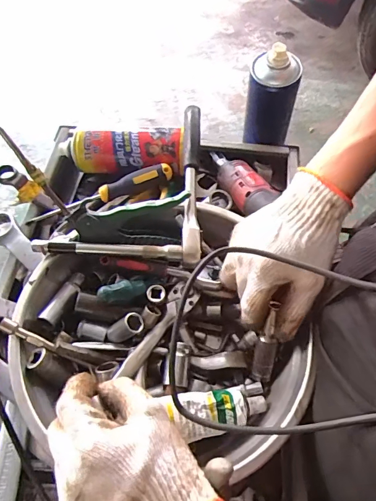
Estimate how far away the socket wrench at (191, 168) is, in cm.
42.1
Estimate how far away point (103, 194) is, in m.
0.479
